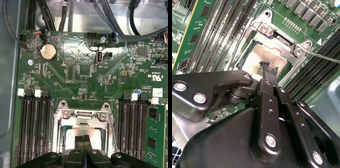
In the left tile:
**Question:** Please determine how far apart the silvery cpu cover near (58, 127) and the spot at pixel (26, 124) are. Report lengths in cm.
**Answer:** Approximately 4.1 cm.

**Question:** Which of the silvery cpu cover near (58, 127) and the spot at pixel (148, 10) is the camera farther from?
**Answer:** The spot at pixel (148, 10), by depth.

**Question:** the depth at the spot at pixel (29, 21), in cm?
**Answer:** The spot at pixel (29, 21) sits about 19.7 cm away.

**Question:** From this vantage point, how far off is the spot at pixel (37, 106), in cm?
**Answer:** Roughly 17.3 cm.

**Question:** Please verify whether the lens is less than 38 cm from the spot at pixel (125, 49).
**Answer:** Yes.

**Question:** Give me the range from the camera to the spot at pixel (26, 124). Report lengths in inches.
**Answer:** It's 6.8 in away.

